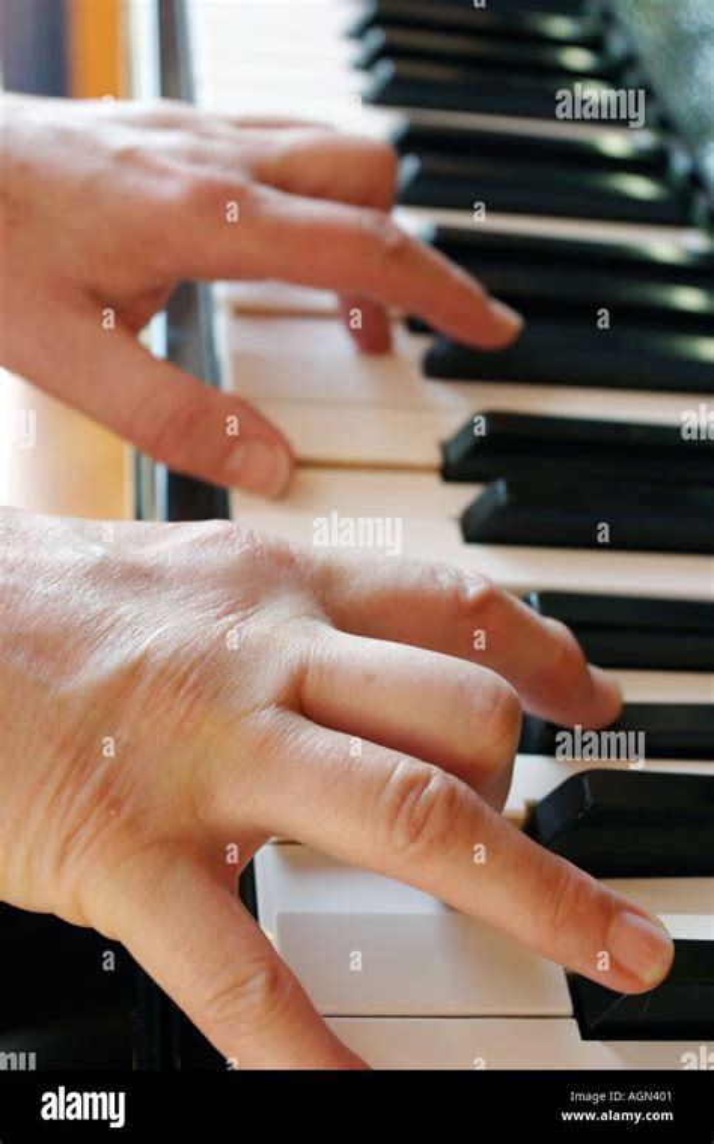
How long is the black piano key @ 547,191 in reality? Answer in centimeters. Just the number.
9.3
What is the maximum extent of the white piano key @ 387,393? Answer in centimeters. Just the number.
13.0
